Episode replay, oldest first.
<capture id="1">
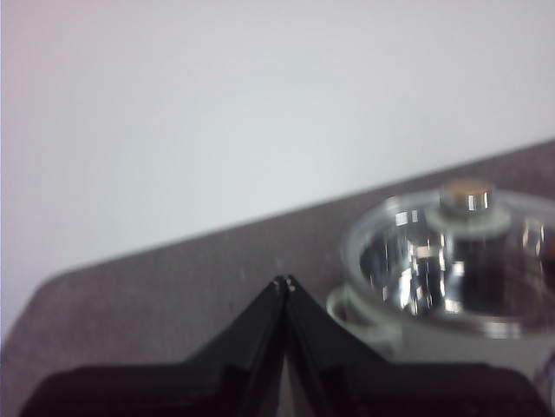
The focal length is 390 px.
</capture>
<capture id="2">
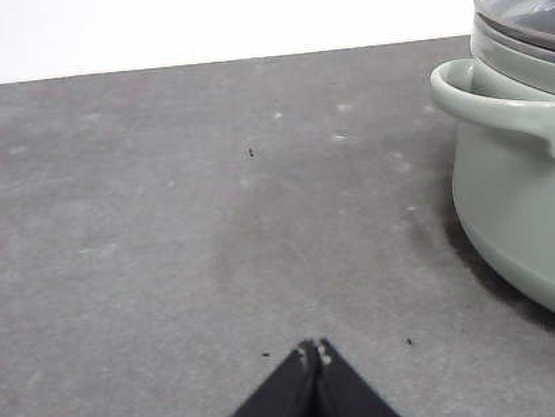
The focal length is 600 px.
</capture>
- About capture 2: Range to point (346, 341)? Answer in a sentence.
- The distance from the camera to point (346, 341) comes out to 0.304 metres.
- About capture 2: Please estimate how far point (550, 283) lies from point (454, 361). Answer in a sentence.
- The actual distance between point (550, 283) and point (454, 361) is close to 0.058 metres.
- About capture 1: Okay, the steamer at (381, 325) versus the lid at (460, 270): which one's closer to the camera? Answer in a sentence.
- Of the lid at (460, 270) and the steamer at (381, 325), the one nearer the lens is the steamer.
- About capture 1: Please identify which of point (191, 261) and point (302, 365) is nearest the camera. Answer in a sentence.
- Of point (191, 261) and point (302, 365), the one in front from the camera's view is point (302, 365).
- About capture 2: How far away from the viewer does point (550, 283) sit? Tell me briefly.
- Point (550, 283) lies at roughly 0.274 metres from the camera.
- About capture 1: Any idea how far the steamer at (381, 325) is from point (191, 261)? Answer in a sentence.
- The Euclidean distance from the steamer at (381, 325) to point (191, 261) measures 0.467 metres.
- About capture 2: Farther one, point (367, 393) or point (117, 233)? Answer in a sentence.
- Between point (367, 393) and point (117, 233), the greater distance from the camera belongs to point (117, 233).
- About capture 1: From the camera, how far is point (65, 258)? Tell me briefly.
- The distance from the camera to point (65, 258) is 0.754 metres.
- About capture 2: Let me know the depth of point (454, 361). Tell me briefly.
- Point (454, 361) sits 0.284 metres from the camera.
